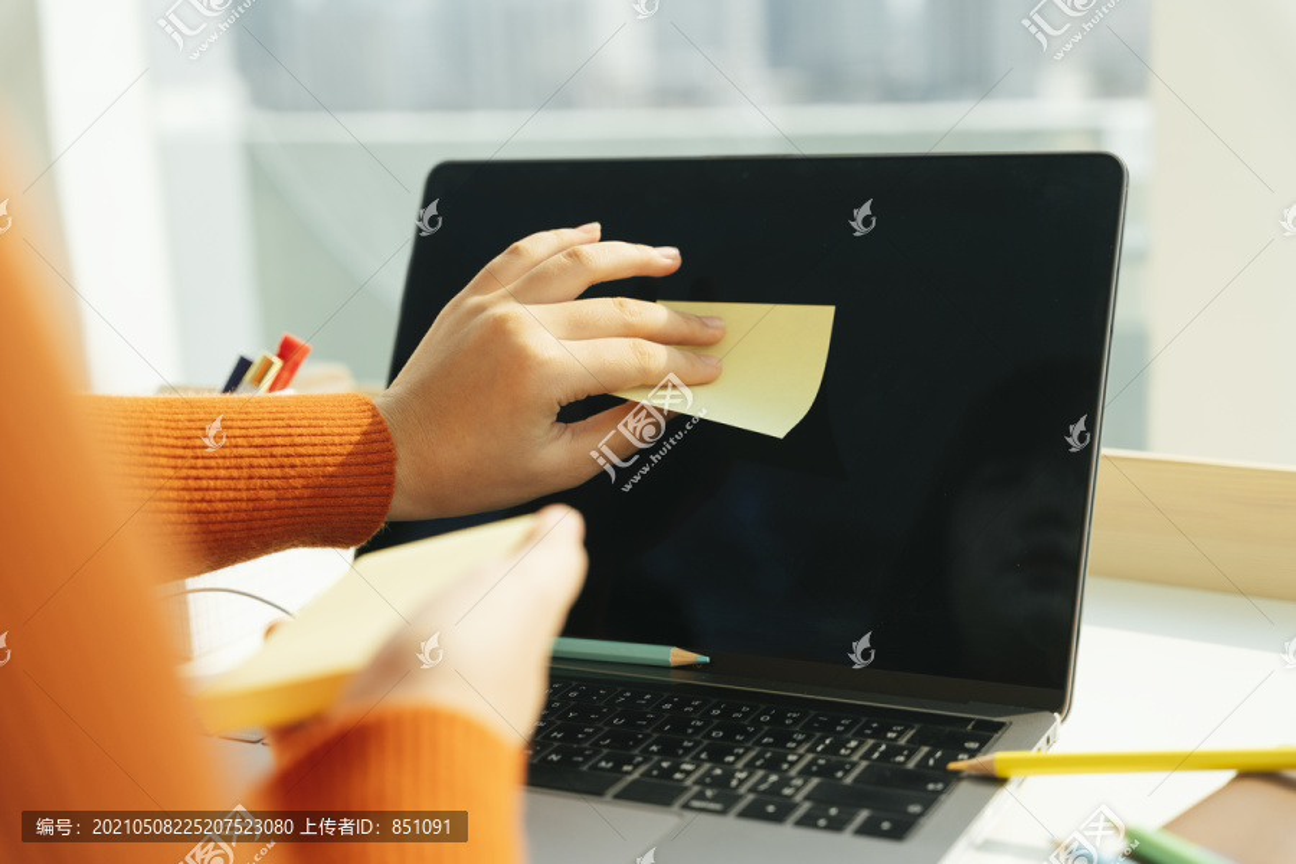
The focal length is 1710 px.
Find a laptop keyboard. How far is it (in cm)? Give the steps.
Location: (752, 753)
Edge pixels: (536, 736), (985, 749)
Size in the image = sqrt((985 - 536)^2 + (749 - 736)^2) = 449 px
True size: about 16.7 cm
Depth = focal length * true size / size in the image = 1710 * 16.7 / 449 = 63.6 cm
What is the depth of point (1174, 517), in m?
0.849
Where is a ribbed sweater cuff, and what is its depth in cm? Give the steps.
Location: (246, 471)
Edge pixels: (100, 457), (393, 480)
Size in the image = sqrt((393 - 100)^2 + (480 - 457)^2) = 294 px
True size: about 13.3 cm
Depth = focal length * true size / size in the image = 1710 * 13.3 / 294 = 77.4 cm
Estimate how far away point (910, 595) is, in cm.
70.1
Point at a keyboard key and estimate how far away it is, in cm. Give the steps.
Location: (871, 798)
Edge pixels: (807, 791), (930, 804)
Size in the image = sqrt((930 - 807)^2 + (804 - 791)^2) = 124 px
True size: about 4.3 cm
Depth = focal length * true size / size in the image = 1710 * 4.3 / 124 = 59.3 cm
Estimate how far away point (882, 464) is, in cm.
71.8
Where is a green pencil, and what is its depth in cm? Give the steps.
Location: (624, 653)
Edge pixels: (553, 647), (710, 658)
Size in the image = sqrt((710 - 553)^2 + (658 - 647)^2) = 157 px
True size: about 6.8 cm
Depth = focal length * true size / size in the image = 1710 * 6.8 / 157 = 74.1 cm
